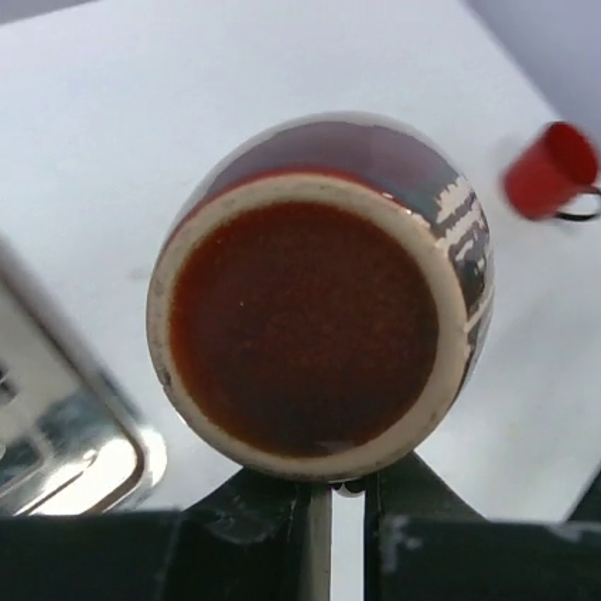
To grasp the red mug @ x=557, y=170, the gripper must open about 0.108m.
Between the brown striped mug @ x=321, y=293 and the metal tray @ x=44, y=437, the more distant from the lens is the metal tray.
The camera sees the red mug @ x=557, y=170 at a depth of 0.622m.
